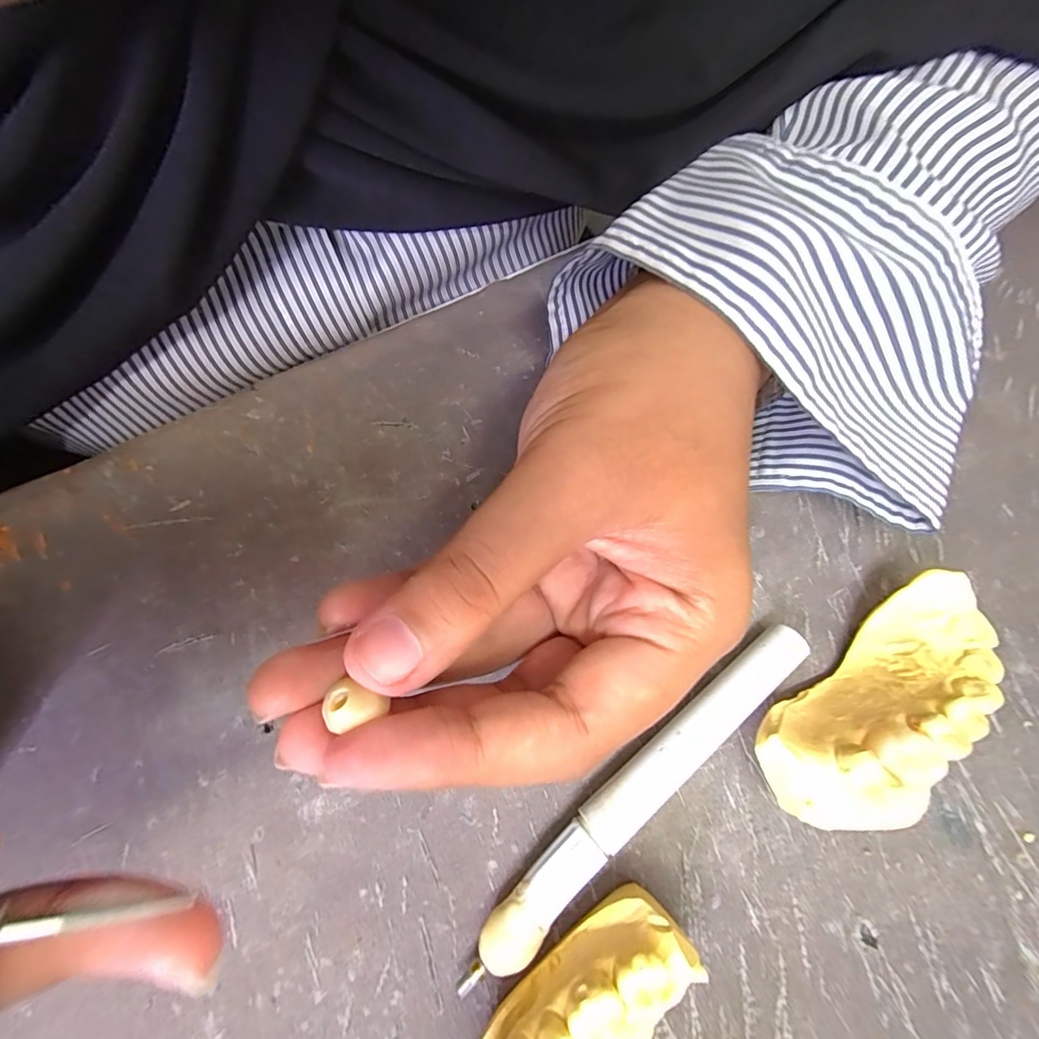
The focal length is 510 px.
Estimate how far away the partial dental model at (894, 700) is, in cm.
12.5
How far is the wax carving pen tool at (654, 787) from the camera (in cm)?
12.7
